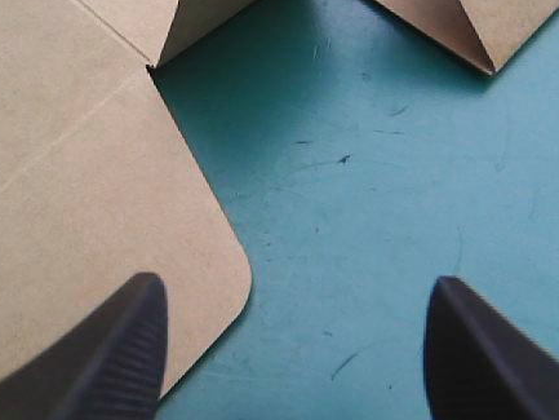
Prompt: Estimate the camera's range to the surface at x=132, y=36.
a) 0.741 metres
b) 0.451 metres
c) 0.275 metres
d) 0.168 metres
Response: c)

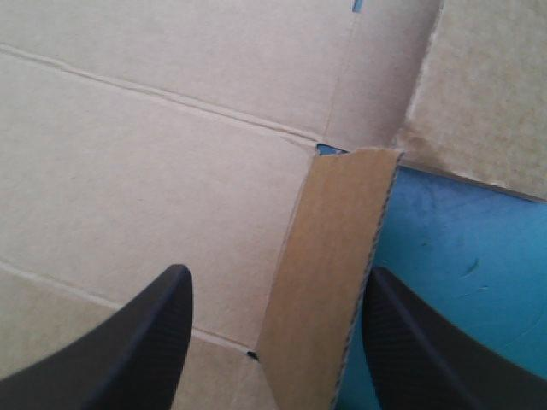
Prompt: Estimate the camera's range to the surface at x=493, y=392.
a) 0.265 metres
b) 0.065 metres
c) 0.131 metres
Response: b)

